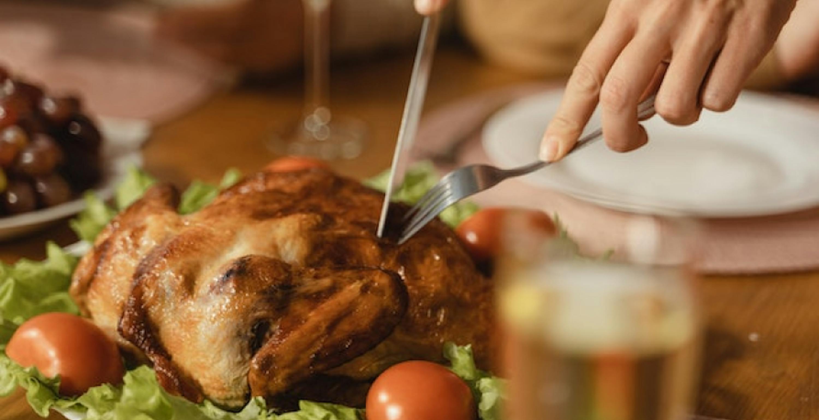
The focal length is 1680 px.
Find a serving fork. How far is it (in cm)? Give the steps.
Position in the image: (481, 181)
Endpoints: (403, 218), (653, 105)
Size in pixels = sqrt((653 - 403)**2 + (218 - 105)**2) = 274 px
Real size ~ 13.8 cm
Distance = focal length * real size / size in pixels = 1680 * 13.8 / 274 = 84.6 cm
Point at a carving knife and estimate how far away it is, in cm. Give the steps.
Position in the image: (410, 112)
Endpoints: (381, 237), (435, 14)
Size in pixels = sqrt((435 - 381)**2 + (237 - 14)**2) = 229 px
Real size ~ 12.0 cm
Distance = focal length * real size / size in pixels = 1680 * 12.0 / 229 = 88.0 cm
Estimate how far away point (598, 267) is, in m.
0.622
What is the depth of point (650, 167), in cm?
114.3
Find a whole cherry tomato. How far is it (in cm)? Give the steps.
Position in the image: (67, 351)
Endpoints: (14, 333), (124, 371)
Size in pixels = sqrt((124 - 14)**2 + (371 - 333)**2) = 116 px
Real size ~ 5.7 cm
Distance = focal length * real size / size in pixels = 1680 * 5.7 / 116 = 82.6 cm
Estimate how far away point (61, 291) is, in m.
0.927
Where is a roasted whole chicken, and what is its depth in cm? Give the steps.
Position in the image: (280, 290)
Endpoints: (74, 283), (490, 300)
Size in pixels = sqrt((490 - 74)**2 + (300 - 283)**2) = 416 px
Real size ~ 20.4 cm
Distance = focal length * real size / size in pixels = 1680 * 20.4 / 416 = 82.4 cm
